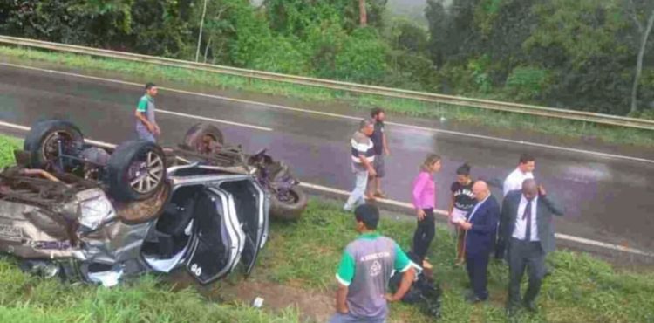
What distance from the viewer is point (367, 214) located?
5.50 metres

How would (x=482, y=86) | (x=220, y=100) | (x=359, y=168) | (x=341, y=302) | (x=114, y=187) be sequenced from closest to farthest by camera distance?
(x=341, y=302), (x=114, y=187), (x=359, y=168), (x=220, y=100), (x=482, y=86)

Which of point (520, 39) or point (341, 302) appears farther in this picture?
point (520, 39)

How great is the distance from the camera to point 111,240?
6.82m

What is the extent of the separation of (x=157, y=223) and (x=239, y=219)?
2.77 ft

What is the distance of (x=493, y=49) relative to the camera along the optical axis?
35219 millimetres

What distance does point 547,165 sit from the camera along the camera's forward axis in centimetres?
1375

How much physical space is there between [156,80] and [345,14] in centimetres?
1717

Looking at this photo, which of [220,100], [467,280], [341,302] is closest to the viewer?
[341,302]

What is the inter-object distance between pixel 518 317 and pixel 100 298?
4.15 m

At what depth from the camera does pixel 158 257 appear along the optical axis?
24.8 feet

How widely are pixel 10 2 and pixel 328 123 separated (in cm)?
1473

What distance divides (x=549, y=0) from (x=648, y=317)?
2621cm

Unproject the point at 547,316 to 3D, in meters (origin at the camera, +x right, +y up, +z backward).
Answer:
(2.26, -1.59, -7.87)

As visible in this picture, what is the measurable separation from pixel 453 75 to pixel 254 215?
2827 cm

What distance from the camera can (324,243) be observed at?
9.23 metres

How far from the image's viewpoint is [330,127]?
1568 centimetres

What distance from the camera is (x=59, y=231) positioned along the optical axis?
6.62 m

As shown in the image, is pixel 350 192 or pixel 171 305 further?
pixel 350 192

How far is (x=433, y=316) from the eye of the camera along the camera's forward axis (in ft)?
25.4

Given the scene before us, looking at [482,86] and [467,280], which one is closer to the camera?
[467,280]

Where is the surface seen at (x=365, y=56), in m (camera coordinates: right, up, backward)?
(1.51, 4.10, -29.91)

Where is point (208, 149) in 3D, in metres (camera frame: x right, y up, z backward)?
(-1.46, 0.15, -9.46)
